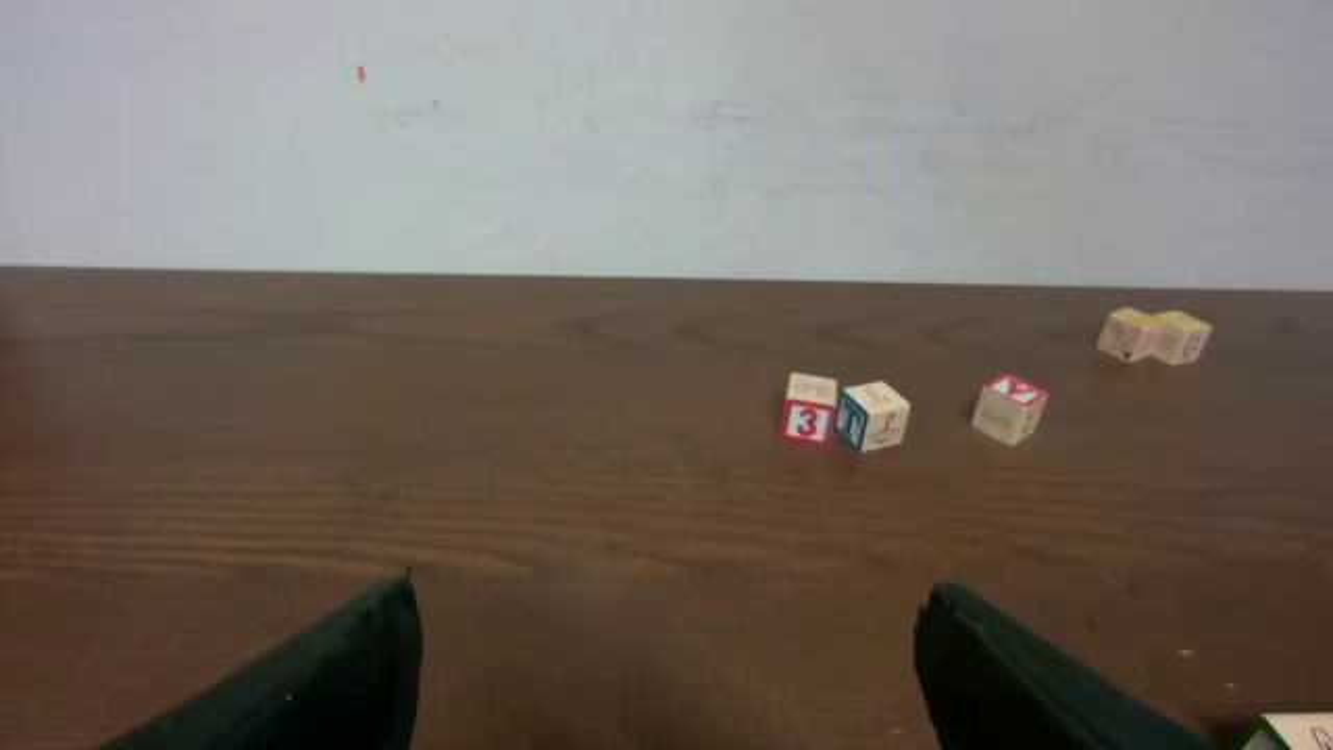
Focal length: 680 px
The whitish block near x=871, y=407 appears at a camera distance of 39.0 cm.
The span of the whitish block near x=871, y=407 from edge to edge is 3.9 cm.
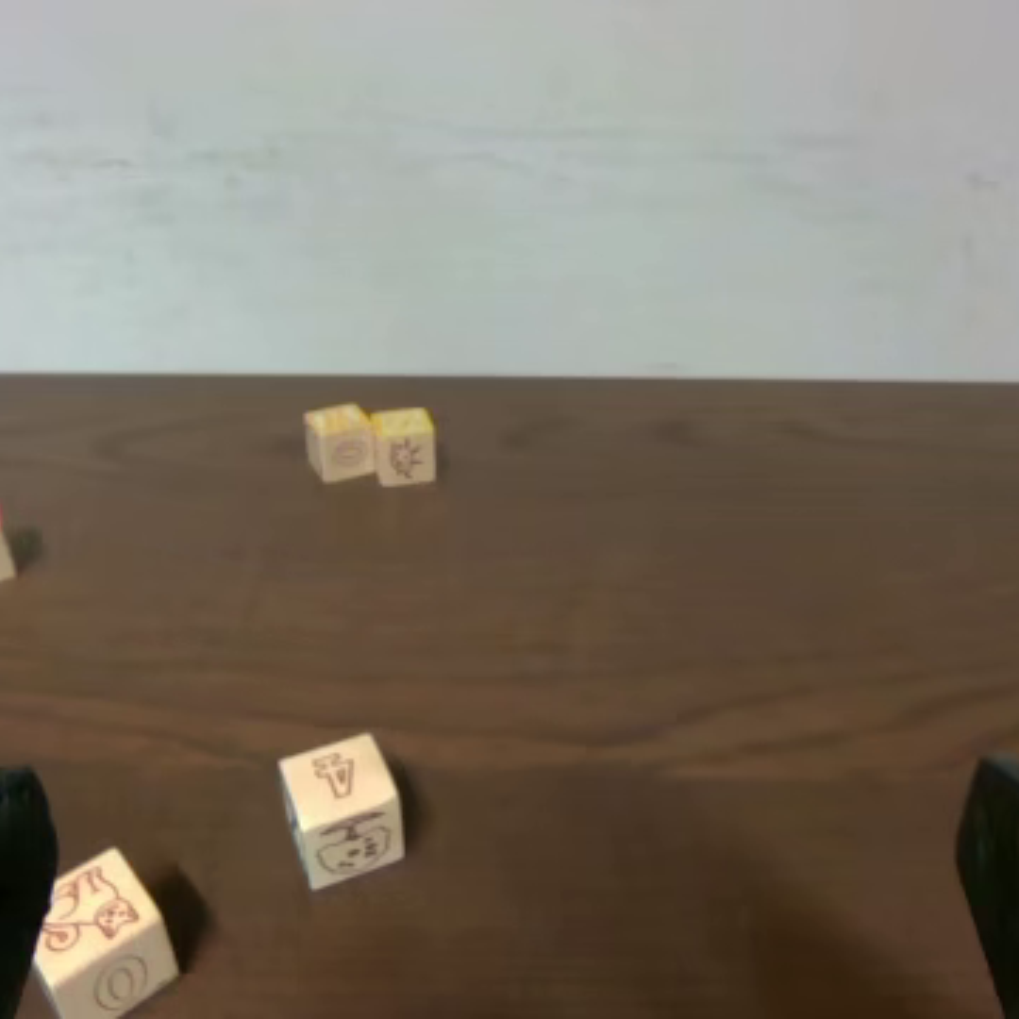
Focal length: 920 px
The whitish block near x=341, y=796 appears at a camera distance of 27.4 cm.
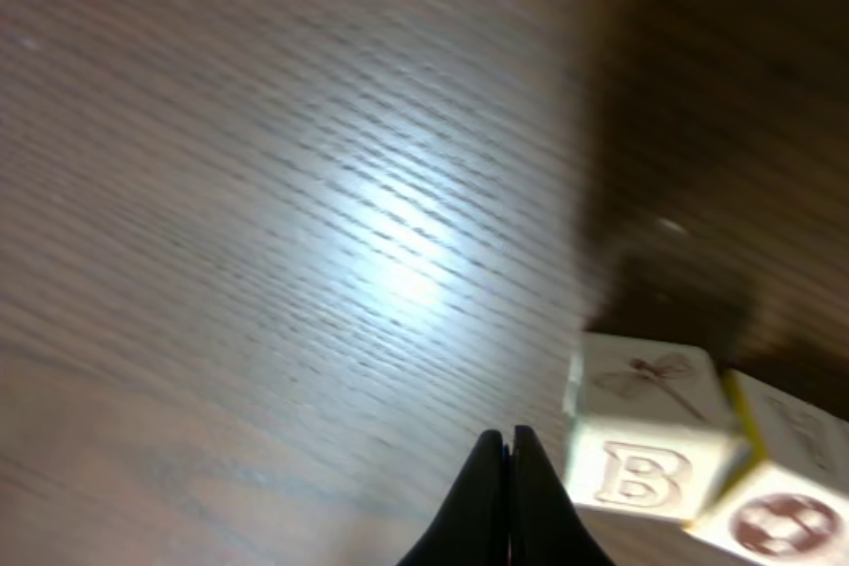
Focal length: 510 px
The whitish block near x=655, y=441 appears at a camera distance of 10.3 cm.
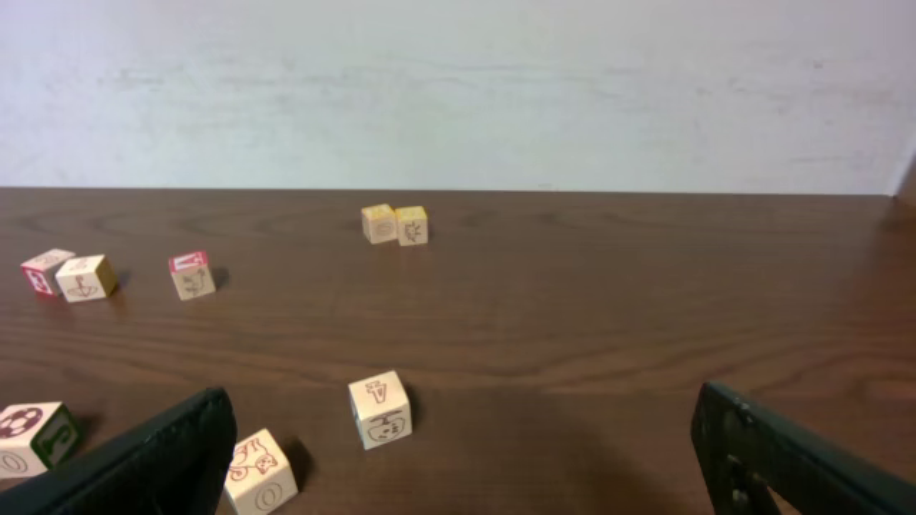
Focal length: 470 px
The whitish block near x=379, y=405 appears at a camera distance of 27.2 cm.
